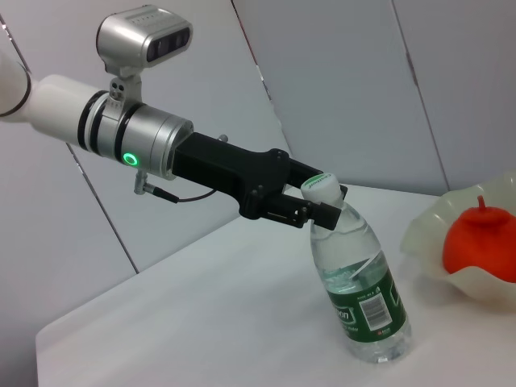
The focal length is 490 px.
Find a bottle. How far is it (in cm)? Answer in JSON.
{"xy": [350, 261], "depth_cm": 40.5}
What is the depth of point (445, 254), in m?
0.493
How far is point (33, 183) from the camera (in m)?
0.816
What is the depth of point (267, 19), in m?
0.885
